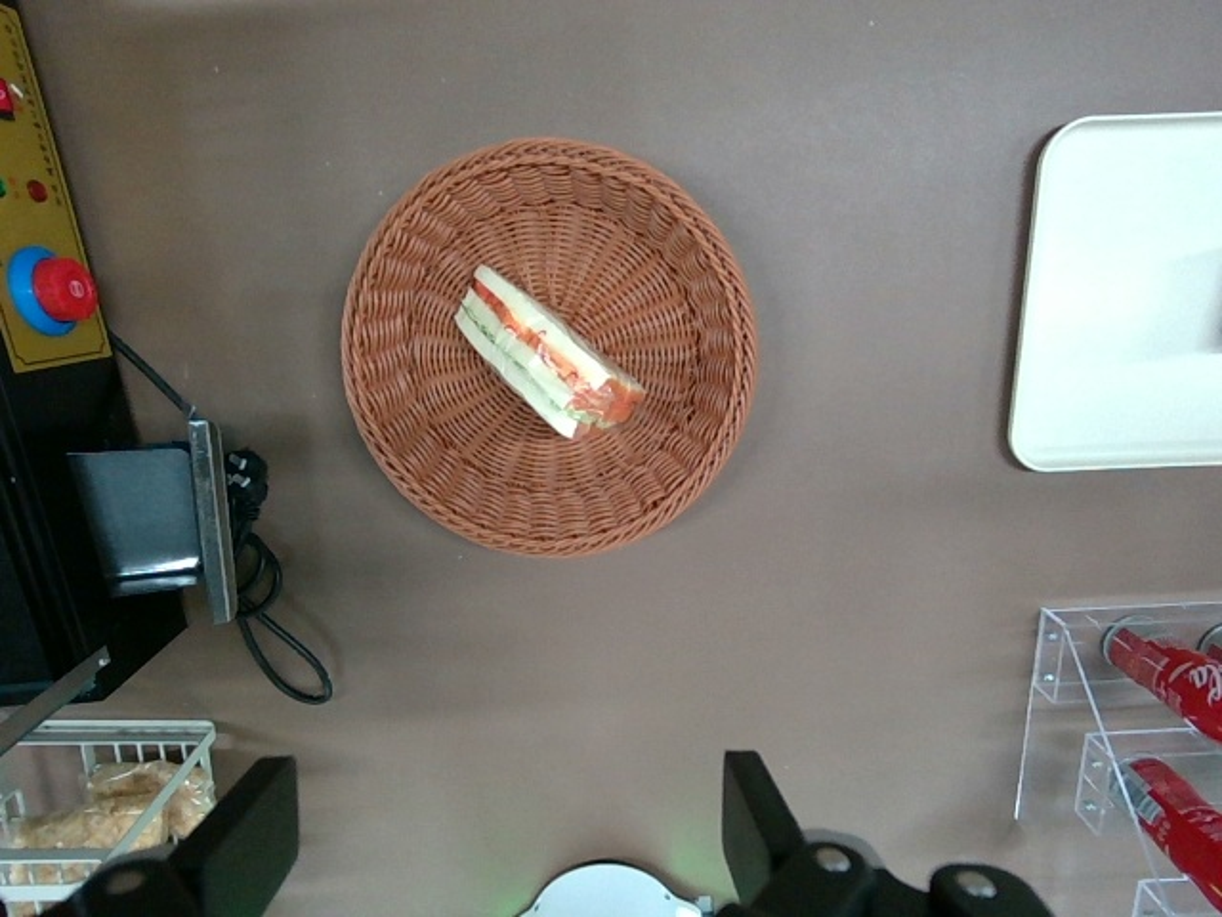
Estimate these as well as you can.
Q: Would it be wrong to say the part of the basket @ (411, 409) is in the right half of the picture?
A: yes
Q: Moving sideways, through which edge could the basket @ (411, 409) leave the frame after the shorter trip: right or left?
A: left
